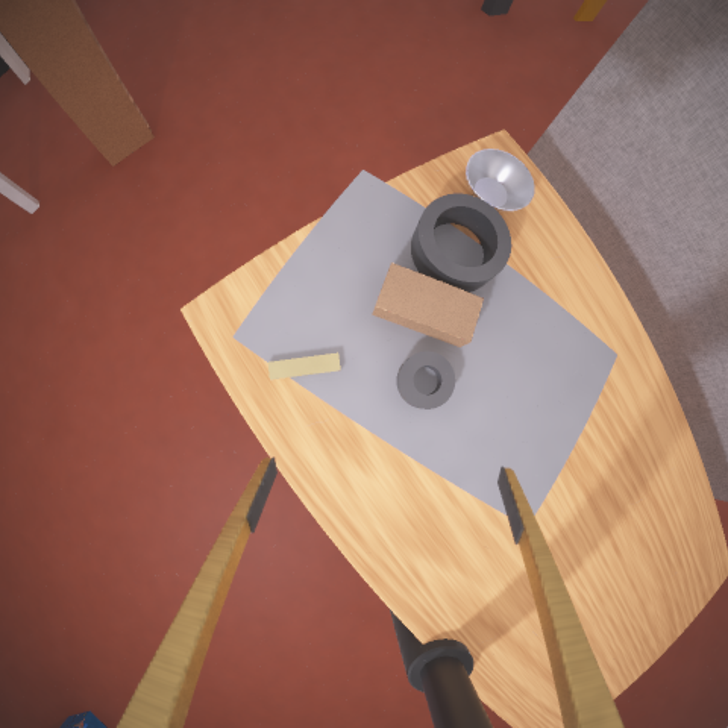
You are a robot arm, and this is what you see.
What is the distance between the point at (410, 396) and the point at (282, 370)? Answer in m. ~0.14 m
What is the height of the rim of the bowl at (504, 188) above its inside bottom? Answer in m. ~0.04 m
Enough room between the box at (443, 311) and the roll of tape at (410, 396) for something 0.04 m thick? No
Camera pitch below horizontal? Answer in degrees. ~84°
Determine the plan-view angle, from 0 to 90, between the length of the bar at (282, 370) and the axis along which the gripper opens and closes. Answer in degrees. ~11°
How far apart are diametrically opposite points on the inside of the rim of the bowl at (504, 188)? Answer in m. ~0.09 m
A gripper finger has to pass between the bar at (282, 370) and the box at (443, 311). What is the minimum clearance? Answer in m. ~0.06 m
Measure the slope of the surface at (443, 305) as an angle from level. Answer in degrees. ~0°
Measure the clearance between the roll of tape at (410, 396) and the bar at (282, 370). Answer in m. ~0.06 m
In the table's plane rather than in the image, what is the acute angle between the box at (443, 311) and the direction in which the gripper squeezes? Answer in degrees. ~17°
